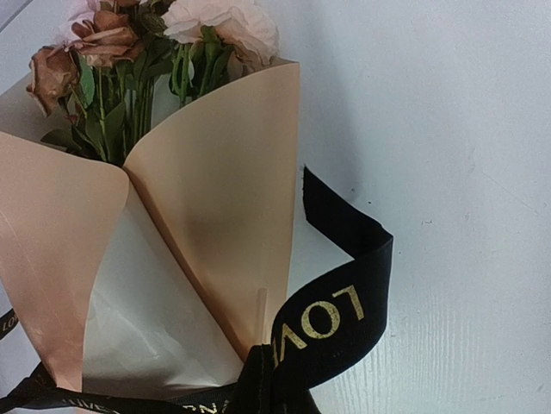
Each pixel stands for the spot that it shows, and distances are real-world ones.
Straight-line distance, the spot at (x=110, y=338) to the spot at (x=157, y=13)?
=> That's roughly 0.204 m.
Let me know the depth of the spot at (x=459, y=341).
=> I'd say 0.163 m.
For this image, determine the depth of the spot at (x=442, y=85).
=> Roughly 0.166 m from the viewpoint.
What depth does the camera see the spot at (x=223, y=266) at?
=> That's 0.145 m.
